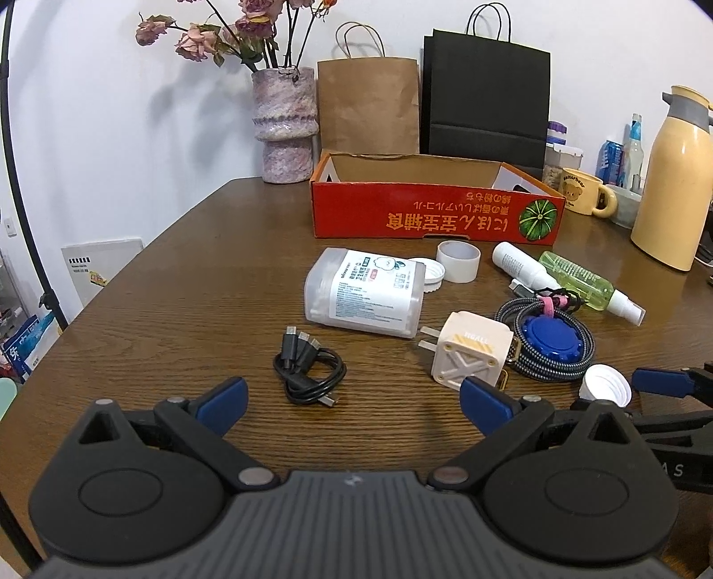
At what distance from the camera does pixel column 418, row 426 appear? I'd say 18 centimetres.
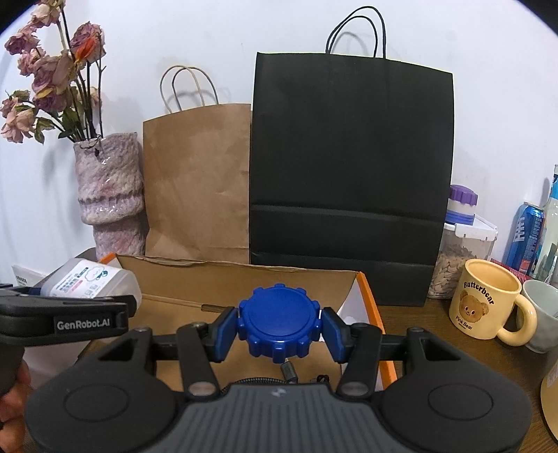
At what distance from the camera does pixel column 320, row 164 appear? I'd say 29 centimetres.
